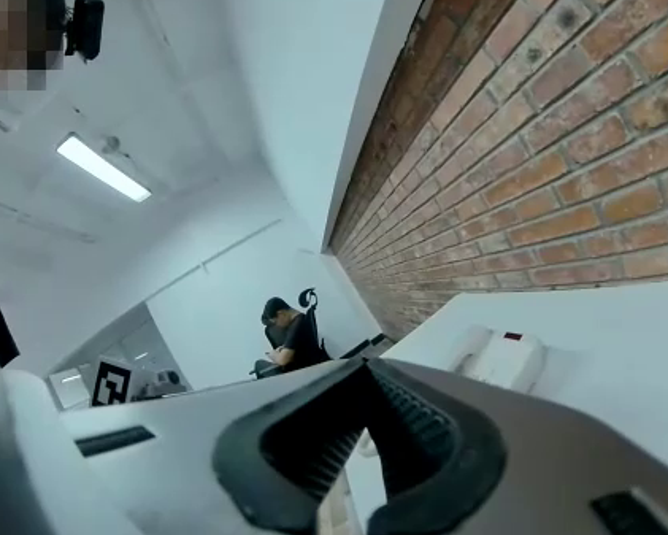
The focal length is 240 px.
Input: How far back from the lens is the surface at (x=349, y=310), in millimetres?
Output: It's 2947 mm away.
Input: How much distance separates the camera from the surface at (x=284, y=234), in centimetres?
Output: Depth: 293.8 cm.
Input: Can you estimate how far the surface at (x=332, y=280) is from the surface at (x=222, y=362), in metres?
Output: About 1.697 m.
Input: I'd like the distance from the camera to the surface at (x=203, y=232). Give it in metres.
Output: I'd estimate 2.868 m.
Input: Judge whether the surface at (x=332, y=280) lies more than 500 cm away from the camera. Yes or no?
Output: no
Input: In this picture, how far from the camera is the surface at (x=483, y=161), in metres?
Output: Around 0.429 m.
